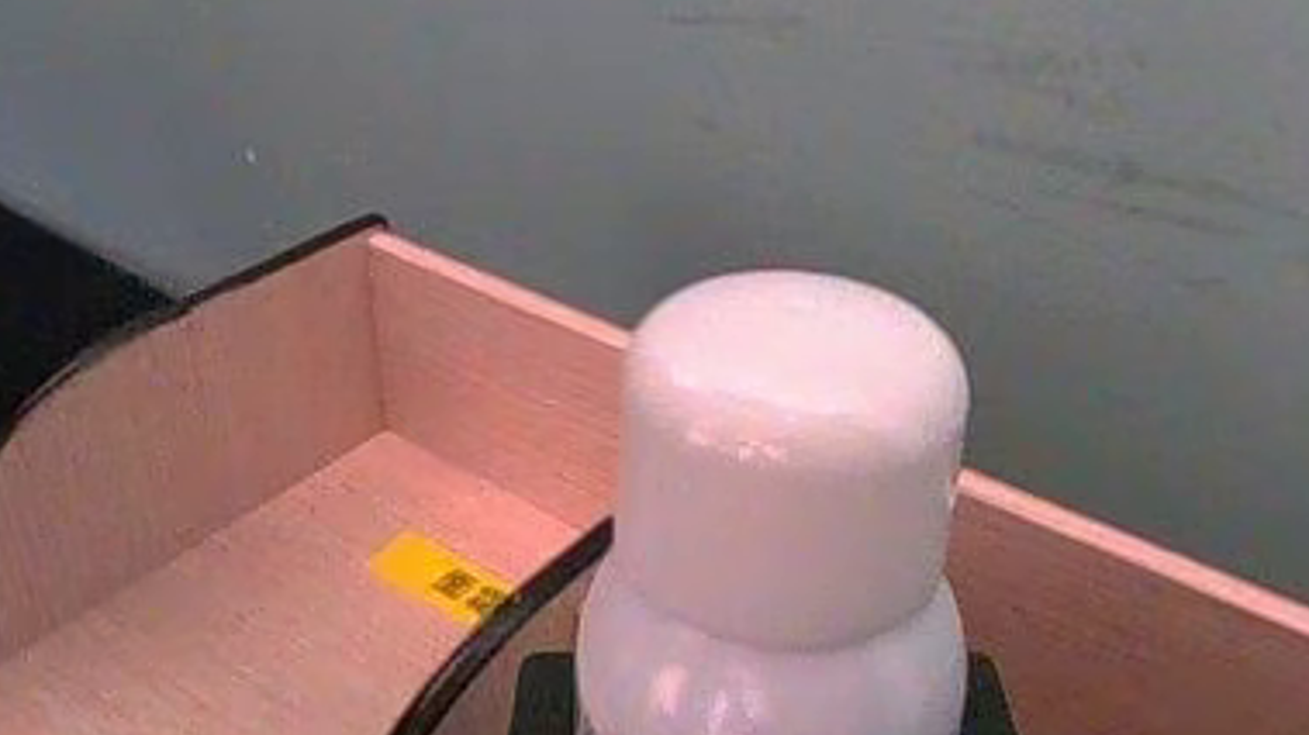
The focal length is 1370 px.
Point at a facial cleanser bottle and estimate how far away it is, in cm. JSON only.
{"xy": [775, 626], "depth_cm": 12.3}
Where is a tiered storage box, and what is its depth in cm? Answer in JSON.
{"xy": [43, 502], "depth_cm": 26.1}
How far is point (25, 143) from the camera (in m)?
0.602
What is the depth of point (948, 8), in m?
0.294
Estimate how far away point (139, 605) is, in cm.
27.9
